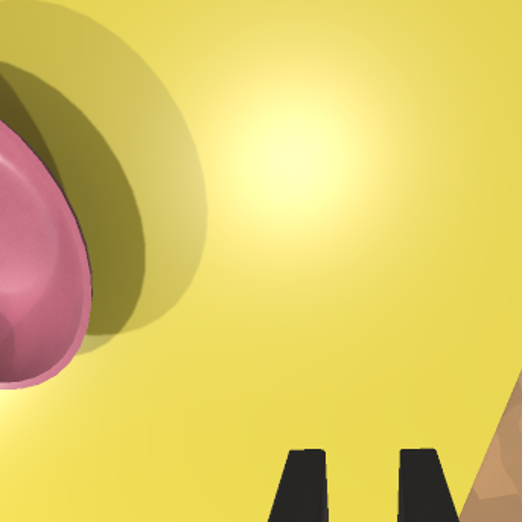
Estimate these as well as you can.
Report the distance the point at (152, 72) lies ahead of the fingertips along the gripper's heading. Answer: 144 millimetres
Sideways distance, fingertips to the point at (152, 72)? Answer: left: 65 millimetres
